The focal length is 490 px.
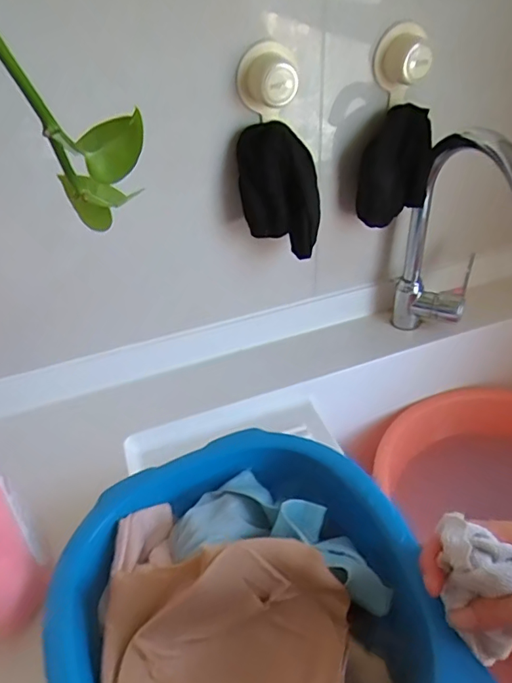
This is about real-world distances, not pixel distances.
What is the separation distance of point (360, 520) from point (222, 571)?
13.0 centimetres

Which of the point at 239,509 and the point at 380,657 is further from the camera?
the point at 239,509

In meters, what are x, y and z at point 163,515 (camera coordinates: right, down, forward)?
(-0.081, 0.153, 0.433)

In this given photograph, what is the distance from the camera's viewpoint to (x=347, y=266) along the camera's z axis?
706 millimetres

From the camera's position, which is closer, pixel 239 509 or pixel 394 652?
pixel 394 652

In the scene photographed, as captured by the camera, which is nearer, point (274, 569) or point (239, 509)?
point (274, 569)

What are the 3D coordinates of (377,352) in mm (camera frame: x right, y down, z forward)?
(195, 17, 791)

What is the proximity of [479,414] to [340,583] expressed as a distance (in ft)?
1.730

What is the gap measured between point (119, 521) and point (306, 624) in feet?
0.572

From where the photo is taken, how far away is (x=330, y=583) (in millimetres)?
342

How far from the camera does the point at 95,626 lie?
366mm

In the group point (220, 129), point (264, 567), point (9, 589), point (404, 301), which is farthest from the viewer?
point (404, 301)

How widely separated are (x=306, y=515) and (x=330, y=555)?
3.9cm

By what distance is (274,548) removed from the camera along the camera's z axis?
33.9cm

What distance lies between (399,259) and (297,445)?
0.398 metres

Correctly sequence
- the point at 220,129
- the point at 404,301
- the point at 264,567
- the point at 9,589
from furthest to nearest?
the point at 404,301, the point at 220,129, the point at 9,589, the point at 264,567

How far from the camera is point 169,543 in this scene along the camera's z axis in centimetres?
42.0

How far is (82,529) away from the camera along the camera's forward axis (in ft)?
1.353

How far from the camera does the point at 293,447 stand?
1.477 ft

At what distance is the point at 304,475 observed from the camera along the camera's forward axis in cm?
44.2

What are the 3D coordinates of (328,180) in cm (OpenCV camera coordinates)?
(8.9, -19.7, 60.2)

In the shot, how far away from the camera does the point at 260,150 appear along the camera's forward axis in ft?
1.694

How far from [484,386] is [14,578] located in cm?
68.8
